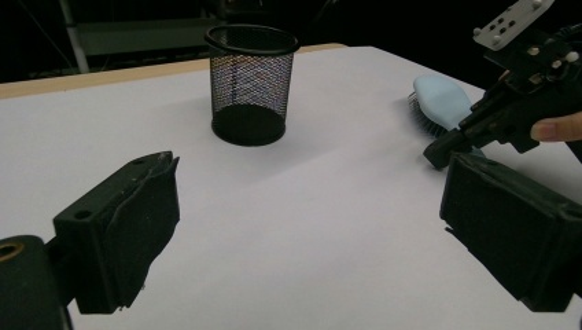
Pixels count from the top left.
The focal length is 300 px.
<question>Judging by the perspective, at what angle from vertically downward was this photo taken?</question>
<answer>About 53°</answer>
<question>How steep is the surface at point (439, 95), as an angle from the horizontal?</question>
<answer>About 8°</answer>
